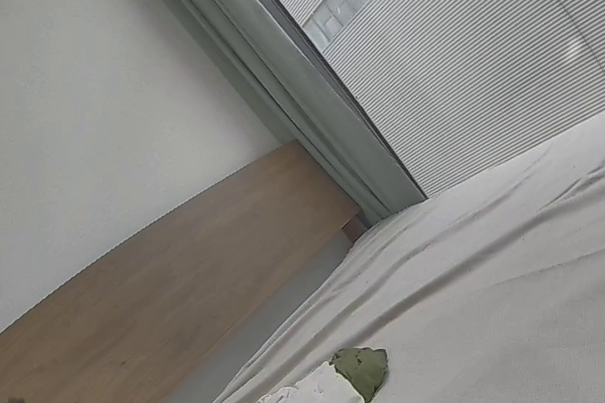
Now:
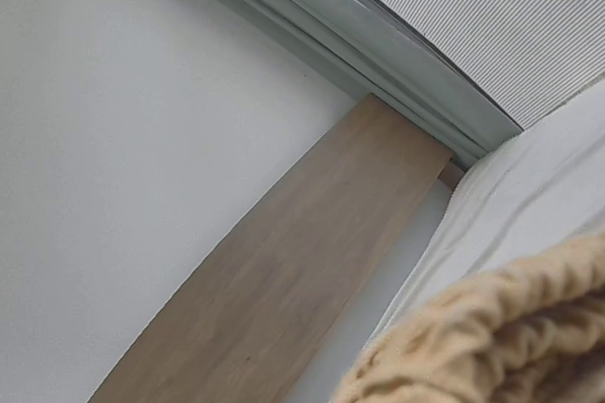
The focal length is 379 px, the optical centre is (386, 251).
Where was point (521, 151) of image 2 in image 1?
[417, 216]
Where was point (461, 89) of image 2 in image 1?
[377, 152]
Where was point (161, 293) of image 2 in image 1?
[52, 280]
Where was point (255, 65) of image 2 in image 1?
[196, 88]
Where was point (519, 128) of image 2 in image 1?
[423, 198]
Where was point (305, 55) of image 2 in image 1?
[245, 91]
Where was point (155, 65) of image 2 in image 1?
[105, 62]
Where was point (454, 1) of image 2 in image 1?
[388, 74]
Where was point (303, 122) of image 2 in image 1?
[226, 150]
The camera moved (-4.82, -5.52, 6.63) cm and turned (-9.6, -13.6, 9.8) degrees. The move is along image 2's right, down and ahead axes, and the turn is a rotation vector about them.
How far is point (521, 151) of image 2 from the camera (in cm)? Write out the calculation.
In image 1: (417, 216)
Lens distortion: too large to triangulate
Depth ≈ 103.7 cm
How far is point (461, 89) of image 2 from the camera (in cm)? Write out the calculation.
In image 1: (377, 152)
Lens distortion: too large to triangulate
Depth ≈ 118.3 cm
